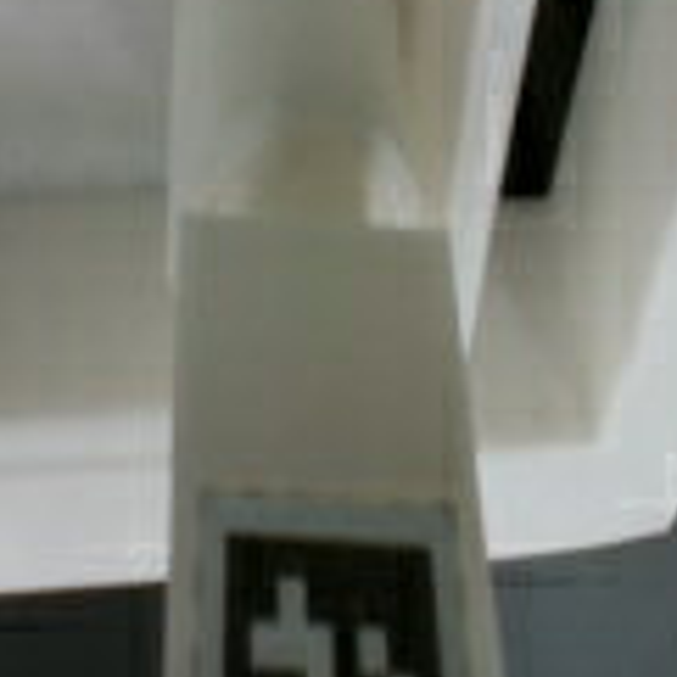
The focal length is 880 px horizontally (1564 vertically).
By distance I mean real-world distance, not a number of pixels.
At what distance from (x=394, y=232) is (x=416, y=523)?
2.1 cm

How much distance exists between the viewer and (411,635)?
8.1cm

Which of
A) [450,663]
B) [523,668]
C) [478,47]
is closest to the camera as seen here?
[450,663]

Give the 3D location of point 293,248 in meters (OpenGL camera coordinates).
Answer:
(-0.005, 0.005, -0.095)

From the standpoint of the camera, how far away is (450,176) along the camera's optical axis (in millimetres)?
117

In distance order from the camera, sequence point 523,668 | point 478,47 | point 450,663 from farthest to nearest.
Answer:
1. point 523,668
2. point 478,47
3. point 450,663

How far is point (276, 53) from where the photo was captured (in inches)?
4.23

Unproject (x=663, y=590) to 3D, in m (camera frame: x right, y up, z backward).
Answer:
(0.080, -0.035, -0.230)

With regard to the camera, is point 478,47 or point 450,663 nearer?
point 450,663

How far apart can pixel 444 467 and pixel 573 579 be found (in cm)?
14.5

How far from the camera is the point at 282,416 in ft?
0.29

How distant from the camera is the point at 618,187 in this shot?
5.24 inches

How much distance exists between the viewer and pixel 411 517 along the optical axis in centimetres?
8.6

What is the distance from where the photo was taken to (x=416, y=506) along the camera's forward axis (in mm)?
86

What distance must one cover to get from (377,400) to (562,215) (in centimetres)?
7.3

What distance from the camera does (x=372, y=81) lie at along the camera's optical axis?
11.0 centimetres

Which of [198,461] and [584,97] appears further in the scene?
[584,97]

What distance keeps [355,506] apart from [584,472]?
7.1cm

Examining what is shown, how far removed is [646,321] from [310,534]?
0.07m

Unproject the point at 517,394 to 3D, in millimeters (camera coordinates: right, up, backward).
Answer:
(28, -5, -144)

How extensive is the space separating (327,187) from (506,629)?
143 millimetres

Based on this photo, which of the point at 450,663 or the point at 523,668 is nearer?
the point at 450,663

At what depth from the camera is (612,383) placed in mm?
137
